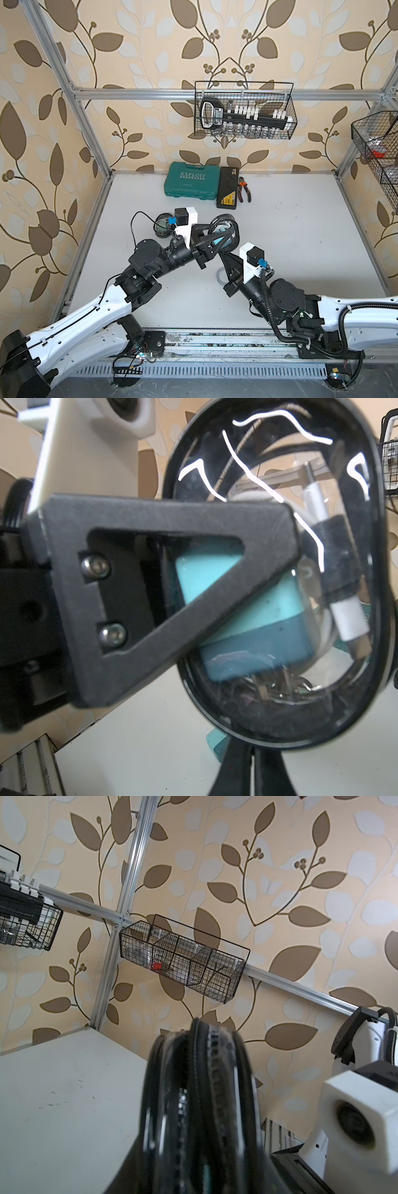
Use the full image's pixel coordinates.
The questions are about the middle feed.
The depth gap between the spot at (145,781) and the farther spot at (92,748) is 11.1 centimeters.
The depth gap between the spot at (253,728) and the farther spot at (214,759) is 32.2 centimeters.
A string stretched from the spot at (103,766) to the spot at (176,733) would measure 13.9 centimeters.
